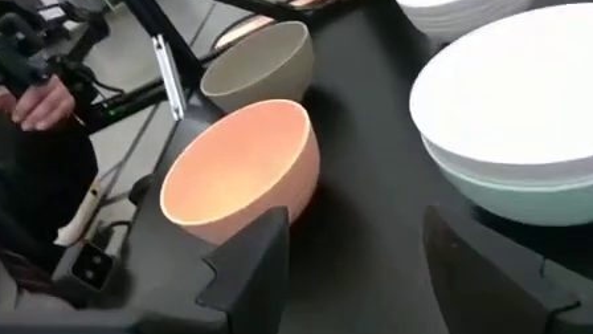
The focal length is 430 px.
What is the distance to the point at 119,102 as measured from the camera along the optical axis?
81.2 centimetres

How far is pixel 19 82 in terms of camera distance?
2.079ft

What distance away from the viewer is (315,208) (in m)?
0.385

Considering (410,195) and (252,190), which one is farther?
(252,190)

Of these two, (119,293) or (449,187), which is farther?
(119,293)

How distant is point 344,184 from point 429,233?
287 millimetres

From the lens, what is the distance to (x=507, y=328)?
0.221ft

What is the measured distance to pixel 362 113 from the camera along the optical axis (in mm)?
456

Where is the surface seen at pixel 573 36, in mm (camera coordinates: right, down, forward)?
(179, -84, 260)

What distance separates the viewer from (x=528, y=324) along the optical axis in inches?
2.44

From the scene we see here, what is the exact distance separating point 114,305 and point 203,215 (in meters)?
0.132

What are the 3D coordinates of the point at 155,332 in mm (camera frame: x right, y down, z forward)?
(-12, 14, 37)

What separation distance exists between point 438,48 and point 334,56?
157 millimetres

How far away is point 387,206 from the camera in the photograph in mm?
346

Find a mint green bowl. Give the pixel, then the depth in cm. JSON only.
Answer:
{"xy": [580, 188], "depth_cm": 20.2}

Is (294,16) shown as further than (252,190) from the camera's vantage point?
Yes

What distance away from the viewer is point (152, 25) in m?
0.669

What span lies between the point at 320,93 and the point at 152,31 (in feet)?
1.065
